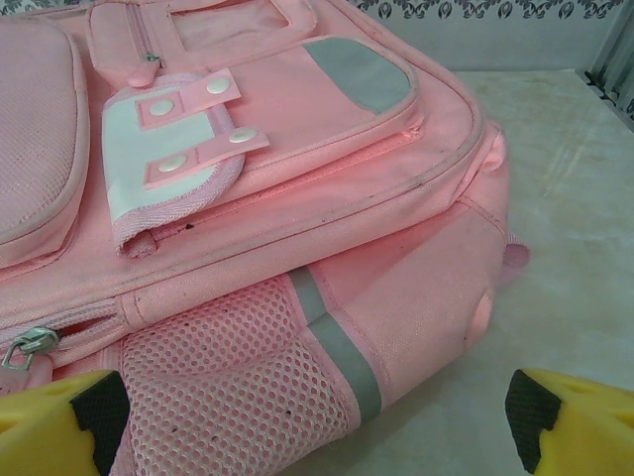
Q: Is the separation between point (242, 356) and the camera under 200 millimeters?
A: Yes.
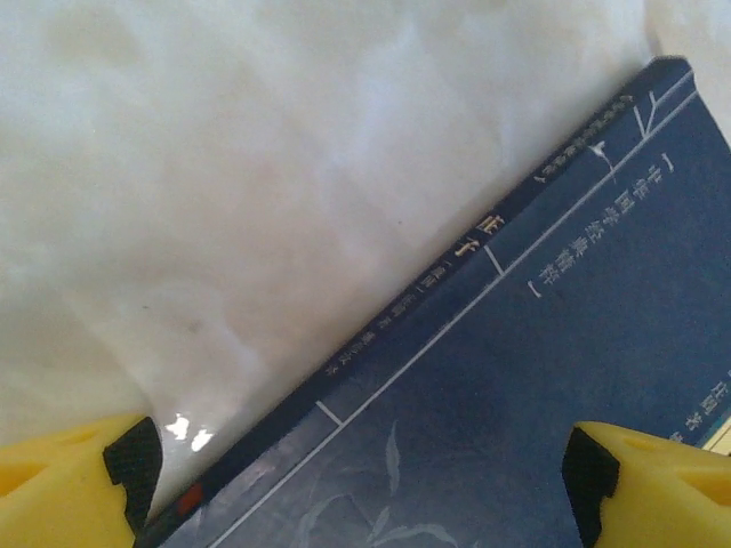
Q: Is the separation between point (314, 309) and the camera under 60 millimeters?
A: No.
